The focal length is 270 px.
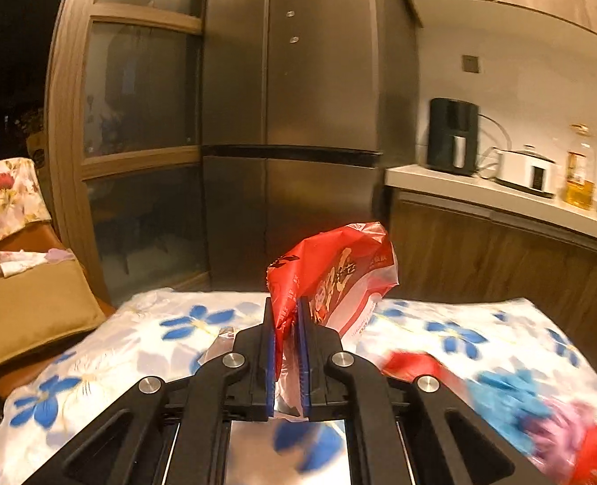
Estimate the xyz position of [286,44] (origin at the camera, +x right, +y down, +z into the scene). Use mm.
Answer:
(-31, -598, 677)

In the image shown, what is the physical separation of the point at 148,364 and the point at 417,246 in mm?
778

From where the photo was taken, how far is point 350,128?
67.4 centimetres

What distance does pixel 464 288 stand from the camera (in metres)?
0.744

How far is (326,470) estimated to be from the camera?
0.501 ft

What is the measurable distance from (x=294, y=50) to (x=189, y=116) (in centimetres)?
58.7

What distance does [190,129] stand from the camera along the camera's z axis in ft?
3.470

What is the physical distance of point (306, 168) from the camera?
0.779 metres

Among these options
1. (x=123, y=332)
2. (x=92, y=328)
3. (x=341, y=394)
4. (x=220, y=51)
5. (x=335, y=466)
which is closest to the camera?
(x=341, y=394)

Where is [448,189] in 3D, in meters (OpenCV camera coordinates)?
(0.427, -0.149, 0.686)

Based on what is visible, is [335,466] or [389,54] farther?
[389,54]

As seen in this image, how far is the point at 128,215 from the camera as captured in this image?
2.925 ft

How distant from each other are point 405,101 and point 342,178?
1.516 feet

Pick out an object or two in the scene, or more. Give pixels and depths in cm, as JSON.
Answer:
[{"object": "fridge", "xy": [290, 83], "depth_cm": 71.8}]

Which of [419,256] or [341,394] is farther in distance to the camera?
[419,256]

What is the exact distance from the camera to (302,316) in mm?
99

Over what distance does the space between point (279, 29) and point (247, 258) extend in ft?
2.674

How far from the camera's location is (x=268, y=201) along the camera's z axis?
2.928ft
